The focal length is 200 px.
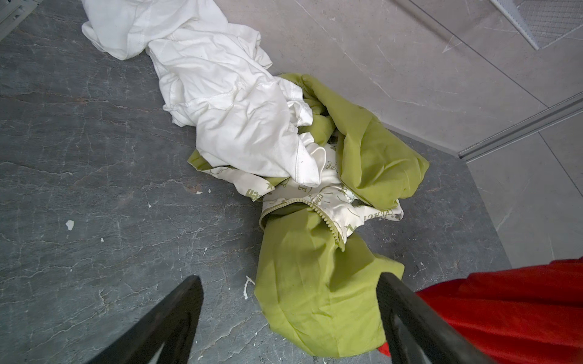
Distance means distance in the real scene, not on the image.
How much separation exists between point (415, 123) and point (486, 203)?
14.69 inches

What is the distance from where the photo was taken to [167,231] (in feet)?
0.839

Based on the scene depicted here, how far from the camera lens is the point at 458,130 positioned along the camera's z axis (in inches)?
26.02

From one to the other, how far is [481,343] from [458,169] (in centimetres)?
63.3

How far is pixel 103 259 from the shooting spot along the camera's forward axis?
220 mm

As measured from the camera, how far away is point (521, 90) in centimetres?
53.3

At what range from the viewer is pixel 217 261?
266 millimetres

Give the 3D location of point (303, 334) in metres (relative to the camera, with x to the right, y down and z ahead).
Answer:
(0.012, 0.149, 0.203)

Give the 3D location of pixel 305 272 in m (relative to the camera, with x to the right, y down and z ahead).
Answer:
(0.014, 0.092, 0.203)

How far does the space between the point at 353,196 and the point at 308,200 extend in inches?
2.61

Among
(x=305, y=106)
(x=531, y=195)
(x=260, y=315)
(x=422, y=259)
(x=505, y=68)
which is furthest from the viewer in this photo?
(x=531, y=195)

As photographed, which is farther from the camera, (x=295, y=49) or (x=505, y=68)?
(x=505, y=68)

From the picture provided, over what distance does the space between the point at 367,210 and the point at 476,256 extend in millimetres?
476

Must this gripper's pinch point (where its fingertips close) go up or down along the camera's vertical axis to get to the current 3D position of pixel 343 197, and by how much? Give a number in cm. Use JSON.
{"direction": "up", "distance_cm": 2.4}

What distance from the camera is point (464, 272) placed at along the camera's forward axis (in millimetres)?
472

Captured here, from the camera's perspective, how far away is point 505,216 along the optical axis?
0.646 m

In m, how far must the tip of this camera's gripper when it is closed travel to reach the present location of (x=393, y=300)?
0.044

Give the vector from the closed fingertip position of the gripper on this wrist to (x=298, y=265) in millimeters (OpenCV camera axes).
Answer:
(8, 37, 114)

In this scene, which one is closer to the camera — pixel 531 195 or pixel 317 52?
pixel 317 52

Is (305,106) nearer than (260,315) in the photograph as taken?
No

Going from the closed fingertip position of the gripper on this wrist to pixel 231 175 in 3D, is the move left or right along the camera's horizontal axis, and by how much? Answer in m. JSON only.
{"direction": "left", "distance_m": 0.077}

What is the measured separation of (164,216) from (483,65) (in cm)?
70.6

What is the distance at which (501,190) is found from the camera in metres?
0.663

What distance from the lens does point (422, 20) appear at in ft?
1.302

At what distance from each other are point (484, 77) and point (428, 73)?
142 mm

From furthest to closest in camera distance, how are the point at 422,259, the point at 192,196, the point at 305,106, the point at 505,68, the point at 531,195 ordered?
the point at 531,195 > the point at 505,68 > the point at 422,259 > the point at 305,106 > the point at 192,196

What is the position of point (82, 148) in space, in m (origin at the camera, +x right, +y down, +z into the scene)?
(-0.259, -0.029, 0.253)
